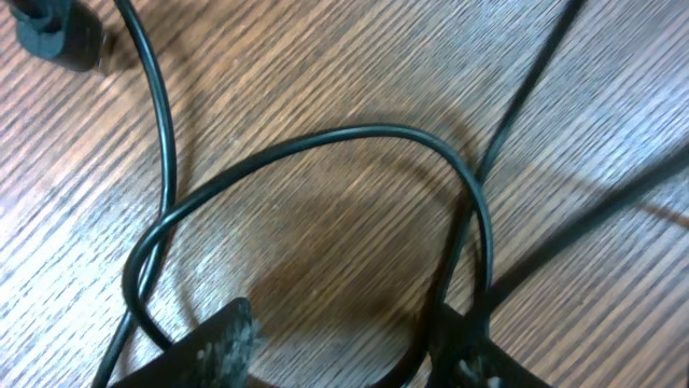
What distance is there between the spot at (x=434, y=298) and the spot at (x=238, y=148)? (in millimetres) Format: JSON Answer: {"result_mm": 70}
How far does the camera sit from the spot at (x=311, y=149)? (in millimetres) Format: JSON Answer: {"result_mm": 97}
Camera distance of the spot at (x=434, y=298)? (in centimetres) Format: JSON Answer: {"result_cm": 10.2}
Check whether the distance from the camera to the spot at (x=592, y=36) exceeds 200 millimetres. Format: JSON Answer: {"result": false}
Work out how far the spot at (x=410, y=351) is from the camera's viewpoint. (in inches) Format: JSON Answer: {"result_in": 4.1}
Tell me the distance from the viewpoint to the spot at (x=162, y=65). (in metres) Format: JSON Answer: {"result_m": 0.092}
